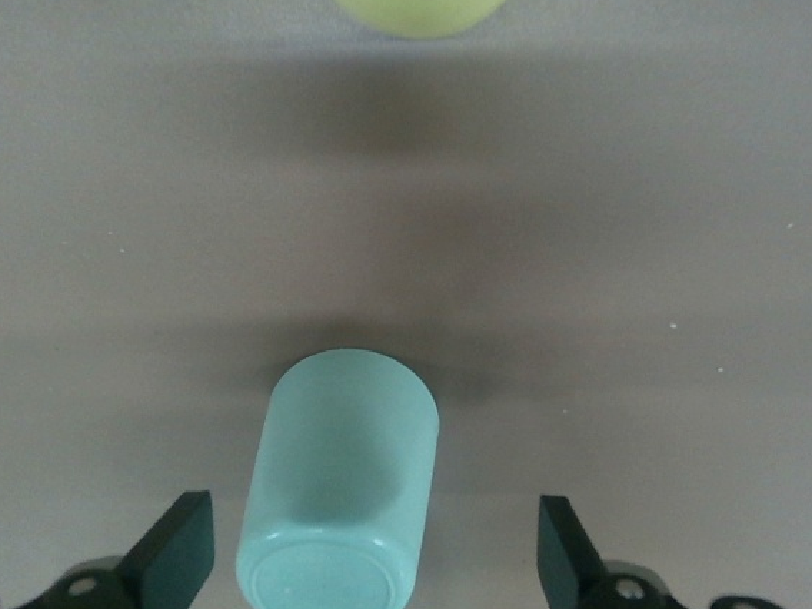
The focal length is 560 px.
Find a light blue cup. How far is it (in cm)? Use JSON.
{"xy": [339, 489], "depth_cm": 17.3}
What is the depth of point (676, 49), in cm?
17.7
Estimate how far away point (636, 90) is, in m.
0.18
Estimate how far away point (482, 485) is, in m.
0.26
